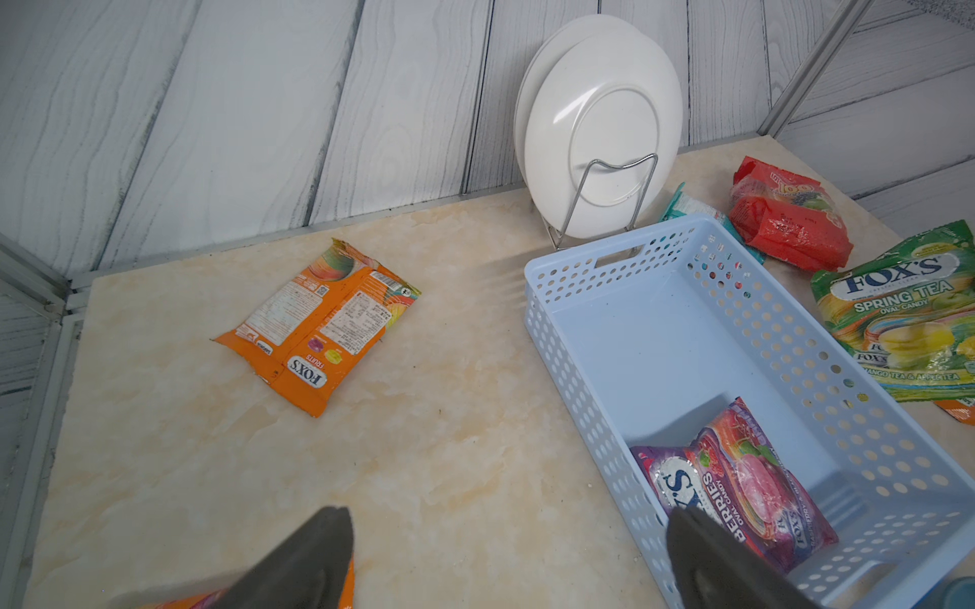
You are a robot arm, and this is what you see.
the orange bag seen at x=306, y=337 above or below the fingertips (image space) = above
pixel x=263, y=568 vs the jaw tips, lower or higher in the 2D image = lower
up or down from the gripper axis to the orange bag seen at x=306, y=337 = down
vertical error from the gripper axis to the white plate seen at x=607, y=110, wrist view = up by 4 inches
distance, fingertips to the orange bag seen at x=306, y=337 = 12 inches
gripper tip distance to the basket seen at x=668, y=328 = 15 inches
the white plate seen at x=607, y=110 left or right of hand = right
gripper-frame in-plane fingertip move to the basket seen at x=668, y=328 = right by 8 inches; down by 4 inches
